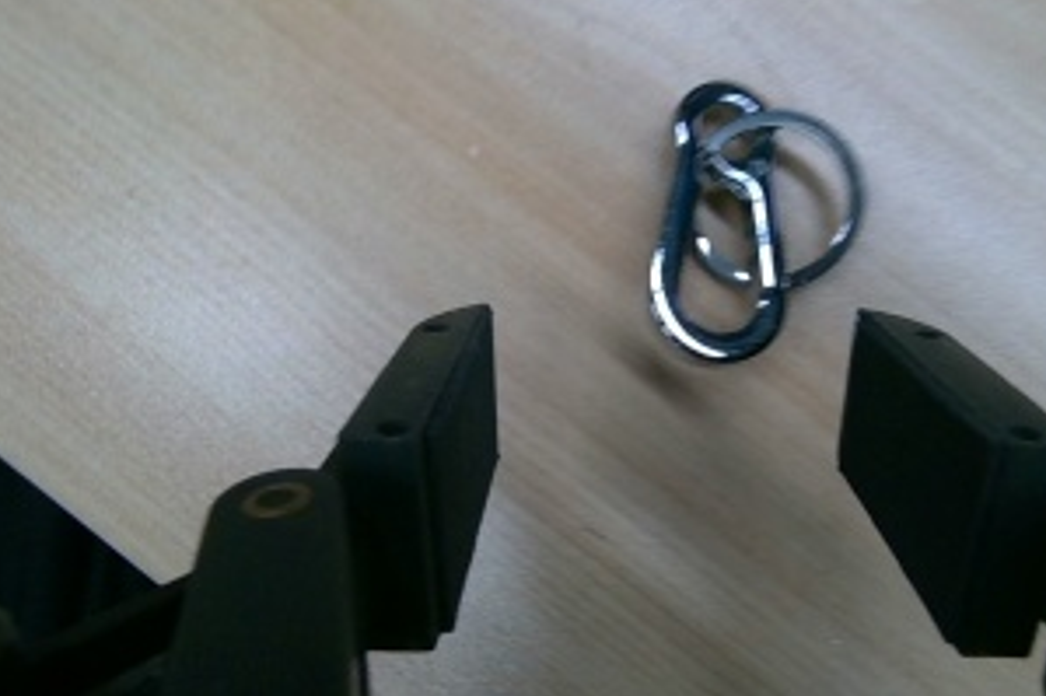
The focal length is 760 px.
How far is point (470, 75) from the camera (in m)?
0.14
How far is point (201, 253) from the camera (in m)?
0.14
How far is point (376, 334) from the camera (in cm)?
13.4
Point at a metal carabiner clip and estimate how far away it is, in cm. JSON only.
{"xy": [708, 173], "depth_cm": 12.5}
